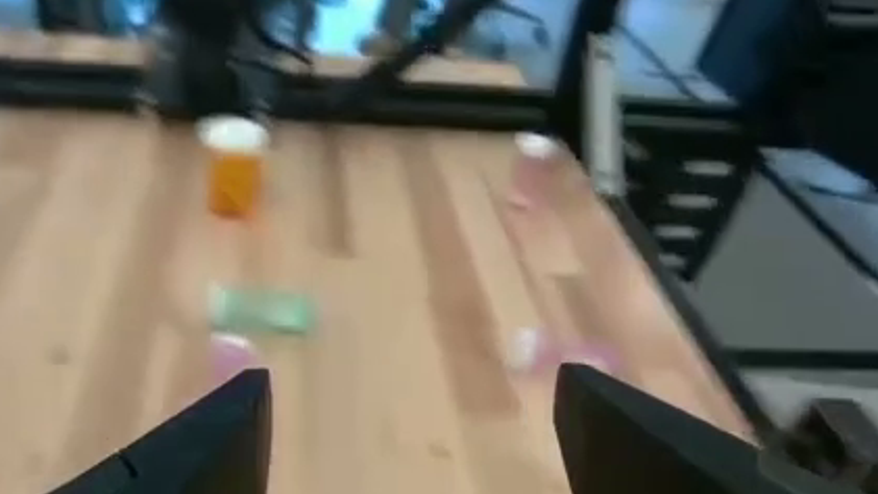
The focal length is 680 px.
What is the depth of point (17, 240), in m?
0.489
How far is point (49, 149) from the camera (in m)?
0.589
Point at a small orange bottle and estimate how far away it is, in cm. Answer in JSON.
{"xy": [234, 138], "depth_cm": 50.7}
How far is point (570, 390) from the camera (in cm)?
10.0
